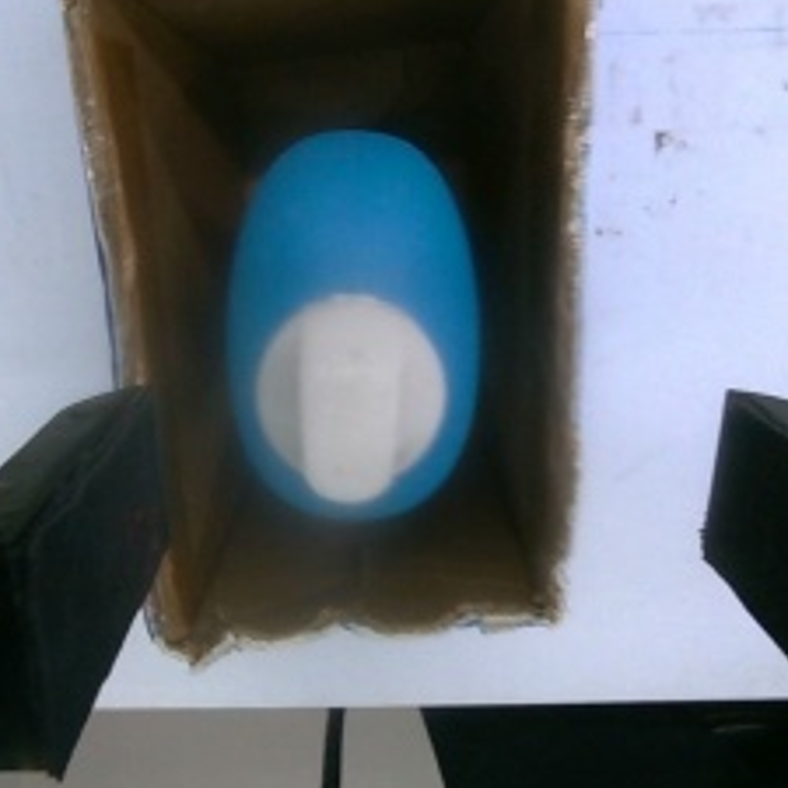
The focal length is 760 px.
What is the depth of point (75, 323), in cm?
33.3
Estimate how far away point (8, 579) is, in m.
0.066
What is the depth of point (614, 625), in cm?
36.6
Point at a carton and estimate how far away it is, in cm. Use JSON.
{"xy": [239, 57], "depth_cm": 27.7}
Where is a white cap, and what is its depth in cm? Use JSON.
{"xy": [351, 394], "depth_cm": 14.2}
